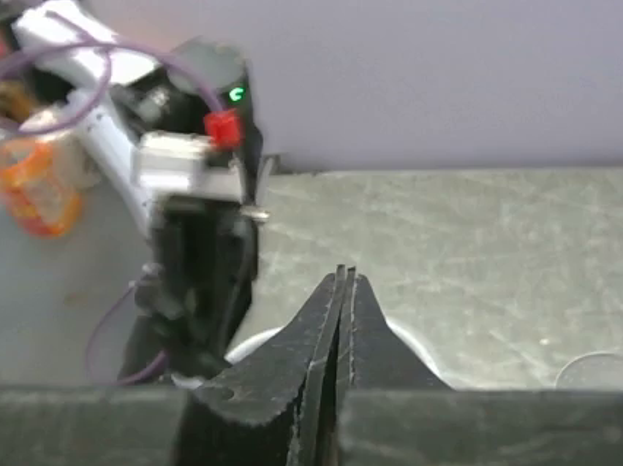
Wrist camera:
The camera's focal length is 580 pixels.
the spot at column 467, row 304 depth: 75.3 cm.
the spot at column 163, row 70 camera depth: 50.8 cm.
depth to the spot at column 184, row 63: 41.0 cm.
